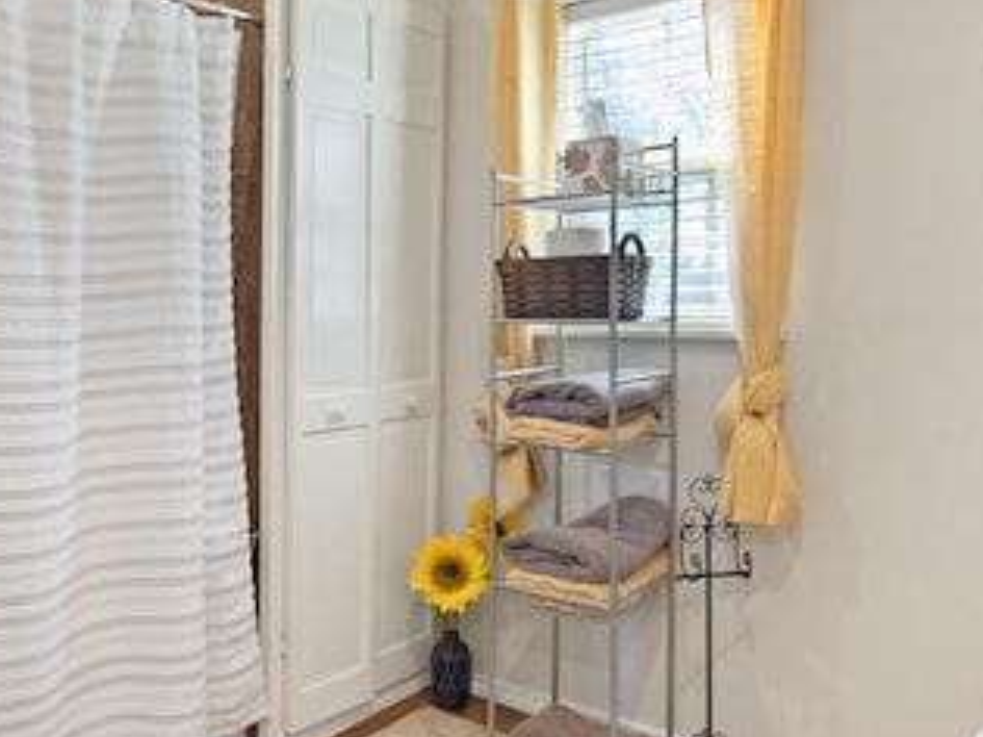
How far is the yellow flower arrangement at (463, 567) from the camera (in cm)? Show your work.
Edge pixels: (420, 598), (516, 512)
True size ≈ 34.3 cm
Size in the image = √((516 − 420)² + (598 − 512)²) = 129 px
Focal length ≈ 970 px
Depth = focal length × true size / size in the image = 970 × 34.3 / 129 = 257.9 cm
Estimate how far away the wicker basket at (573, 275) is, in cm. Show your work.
Edge pixels: (499, 291), (649, 275)
True size ≈ 35.2 cm
Size in the image = √((649 − 499)² + (291 − 275)²) = 151 px
Depth = focal length × true size / size in the image = 970 × 35.2 / 151 = 226.1 cm
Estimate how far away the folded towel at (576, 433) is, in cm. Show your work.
Edge pixels: (495, 431), (655, 432)
True size ≈ 37.1 cm
Size in the image = √((655 − 495)² + (432 − 431)²) = 160 px
Depth = focal length × true size / size in the image = 970 × 37.1 / 160 = 224.9 cm
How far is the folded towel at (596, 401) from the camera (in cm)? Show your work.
Edge pixels: (505, 401), (665, 396)
True size ≈ 37.3 cm
Size in the image = √((665 − 505)² + (401 − 396)²) = 160 px
Depth = focal length × true size / size in the image = 970 × 37.3 / 160 = 226.1 cm
